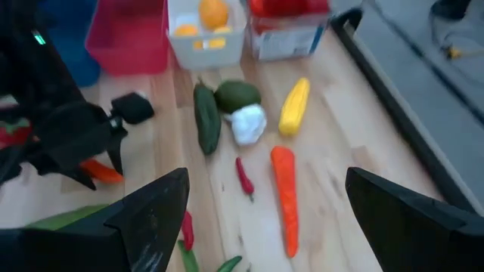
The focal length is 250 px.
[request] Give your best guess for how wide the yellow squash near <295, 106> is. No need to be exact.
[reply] approx. 0.04 metres
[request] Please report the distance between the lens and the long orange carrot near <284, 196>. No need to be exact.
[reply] approx. 0.33 metres
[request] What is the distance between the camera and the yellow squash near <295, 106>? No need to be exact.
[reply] approx. 0.39 metres
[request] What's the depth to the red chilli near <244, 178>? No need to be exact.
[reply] approx. 0.35 metres
